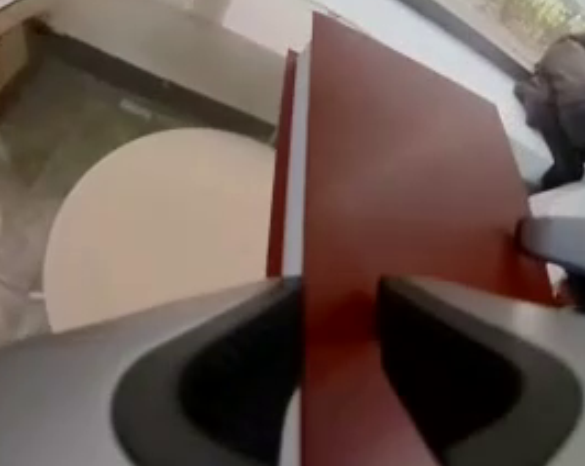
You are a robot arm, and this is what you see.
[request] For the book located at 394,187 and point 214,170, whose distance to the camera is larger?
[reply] point 214,170
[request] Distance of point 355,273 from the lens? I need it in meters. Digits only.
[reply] 0.130
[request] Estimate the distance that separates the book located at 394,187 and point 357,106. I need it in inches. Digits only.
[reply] 1.6
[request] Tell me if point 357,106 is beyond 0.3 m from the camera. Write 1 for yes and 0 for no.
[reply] 0
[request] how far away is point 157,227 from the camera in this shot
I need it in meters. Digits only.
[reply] 0.436
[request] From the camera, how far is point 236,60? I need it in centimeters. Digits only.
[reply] 41.3
